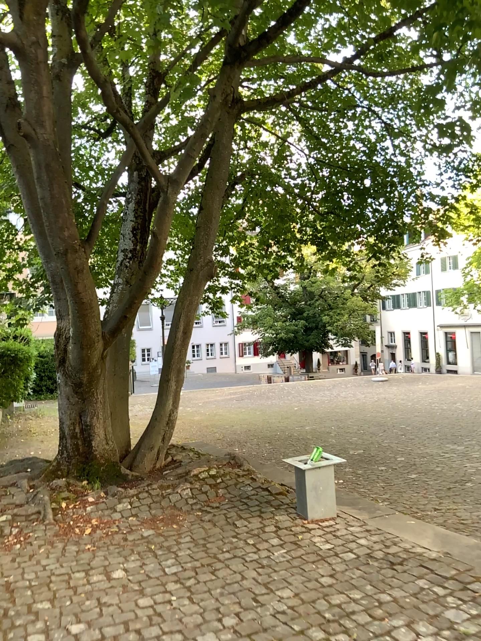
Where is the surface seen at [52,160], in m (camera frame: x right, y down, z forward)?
(-1.34, -1.10, 3.82)

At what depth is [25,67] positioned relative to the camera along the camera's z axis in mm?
3684

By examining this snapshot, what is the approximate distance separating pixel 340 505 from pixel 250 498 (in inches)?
27.8

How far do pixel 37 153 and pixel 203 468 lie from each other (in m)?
3.05

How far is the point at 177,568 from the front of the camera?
10.1 feet

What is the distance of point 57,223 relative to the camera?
3.94m

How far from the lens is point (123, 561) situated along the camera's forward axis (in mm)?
3223

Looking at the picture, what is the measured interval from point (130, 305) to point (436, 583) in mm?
2968

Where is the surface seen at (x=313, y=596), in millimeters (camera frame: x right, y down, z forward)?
(372, 1425, 2693)

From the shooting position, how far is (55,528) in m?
3.76

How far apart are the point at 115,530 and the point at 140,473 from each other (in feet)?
3.72

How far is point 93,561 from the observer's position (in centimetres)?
323

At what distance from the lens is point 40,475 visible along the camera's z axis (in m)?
4.81

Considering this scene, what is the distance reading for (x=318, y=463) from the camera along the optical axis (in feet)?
13.0

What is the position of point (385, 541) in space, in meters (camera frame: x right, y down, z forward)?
(0.92, 1.43, 3.36)

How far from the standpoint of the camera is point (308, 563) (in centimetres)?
307

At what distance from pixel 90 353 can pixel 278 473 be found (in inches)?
79.1

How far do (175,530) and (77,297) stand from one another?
2.01 m
